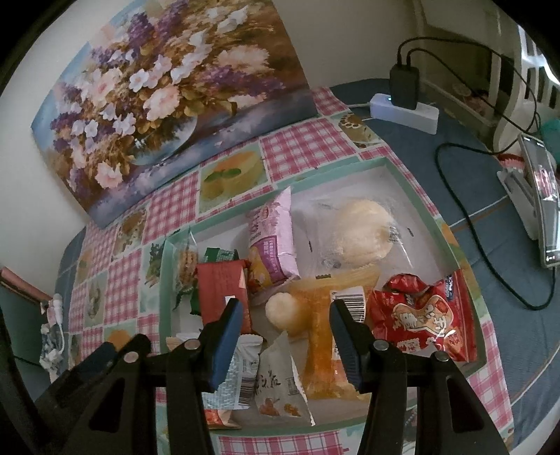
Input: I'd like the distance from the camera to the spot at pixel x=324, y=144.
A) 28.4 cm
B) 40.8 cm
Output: A)
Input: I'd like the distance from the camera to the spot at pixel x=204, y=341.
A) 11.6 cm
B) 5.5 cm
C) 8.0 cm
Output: C)
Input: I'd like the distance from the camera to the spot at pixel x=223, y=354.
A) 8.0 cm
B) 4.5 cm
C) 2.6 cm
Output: A)
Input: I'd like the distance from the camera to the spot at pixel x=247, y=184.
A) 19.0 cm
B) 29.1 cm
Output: B)
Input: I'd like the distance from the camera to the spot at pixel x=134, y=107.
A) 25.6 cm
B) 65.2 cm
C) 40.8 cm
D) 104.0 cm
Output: A)
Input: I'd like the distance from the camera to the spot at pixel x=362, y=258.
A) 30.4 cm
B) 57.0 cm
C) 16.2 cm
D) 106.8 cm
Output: C)
